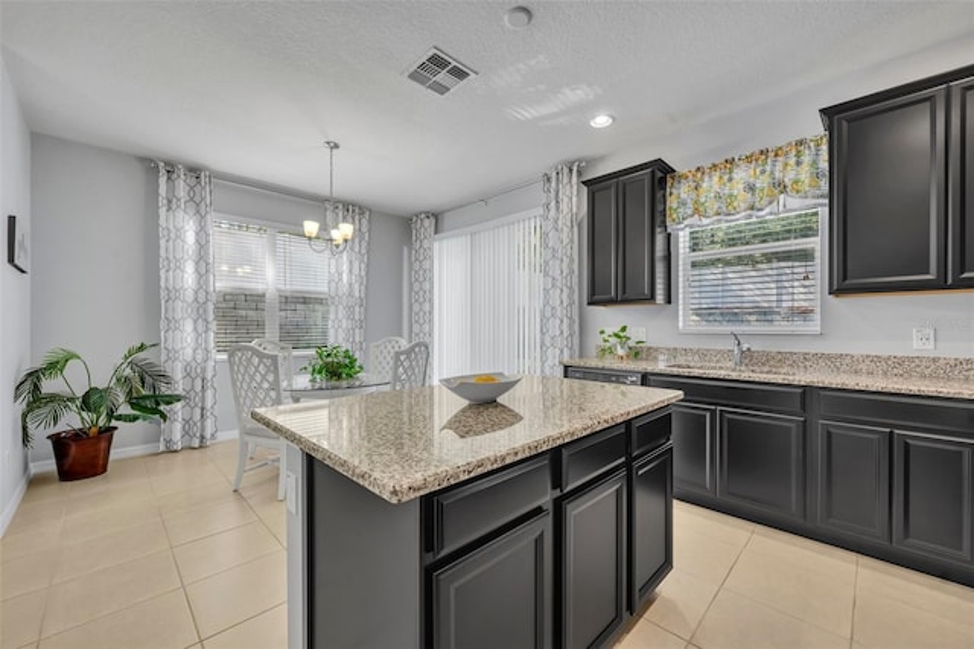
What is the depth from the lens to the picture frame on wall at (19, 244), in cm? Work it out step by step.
Edges: (17, 216), (17, 271)
Physical span parallel to the image plane ≈ 36.5 cm
Span in the image = 271 - 216 = 55 px
Focal length ≈ 420 px
Depth = focal length · physical span / span in the image = 420 · 36.5 / 55 = 278.7 cm
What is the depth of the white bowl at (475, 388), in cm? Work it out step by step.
Edges: (441, 384), (521, 378)
Physical span parallel to the image plane ≈ 30.3 cm
Span in the image = √((521 - 441)² + (384 - 378)²) = 80 px
Depth = focal length · physical span / span in the image = 420 · 30.3 / 80 = 159.1 cm
